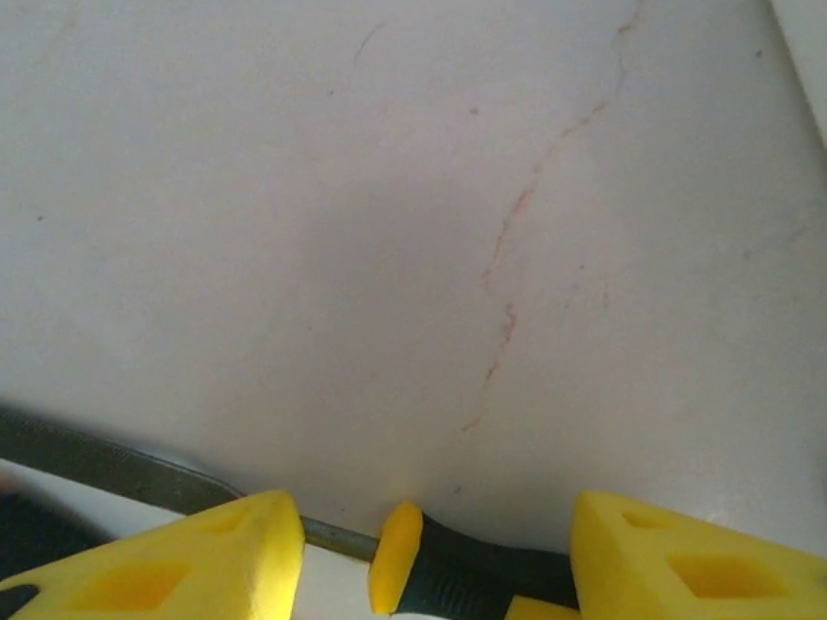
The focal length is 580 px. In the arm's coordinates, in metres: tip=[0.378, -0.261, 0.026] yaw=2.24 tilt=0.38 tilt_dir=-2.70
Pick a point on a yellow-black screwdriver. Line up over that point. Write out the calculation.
Yellow-black screwdriver: at (465, 569)
Going straight down, the gripper lands at: (427, 506)
Offset right in the picture ≈ 0.006 m
Offset up in the picture ≈ -0.009 m
Picture right, in the arm's axes = (cos(yaw), sin(yaw)) = (cos(2.24), sin(2.24)) = (-0.620, 0.784)
Picture up, in the arm's axes = (-sin(yaw), cos(yaw)) = (-0.784, -0.620)
Move = offset right · picture right + offset up · picture up = 0.006 · (-0.620, 0.784) + (-0.009) · (-0.784, -0.620) = (0.003, 0.010) m
Target = tip + move = (0.378, -0.261) + (0.003, 0.010) = (0.381, -0.251) m
Distance to move = √(0.003² + 0.010²) = 0.010 m
Already lined up (within 0.02 m)? 0.010 < 0.02, so yes
